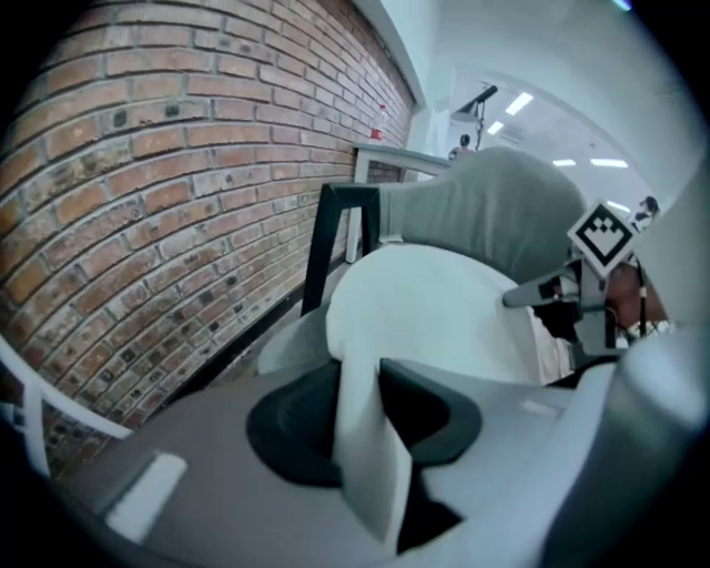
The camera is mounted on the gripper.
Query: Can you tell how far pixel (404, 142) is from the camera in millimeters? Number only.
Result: 1409
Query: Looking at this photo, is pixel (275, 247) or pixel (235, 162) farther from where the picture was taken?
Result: pixel (275, 247)
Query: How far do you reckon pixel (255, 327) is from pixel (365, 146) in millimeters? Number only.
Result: 993
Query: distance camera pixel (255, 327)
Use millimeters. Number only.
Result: 628
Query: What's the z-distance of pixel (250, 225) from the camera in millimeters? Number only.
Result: 458
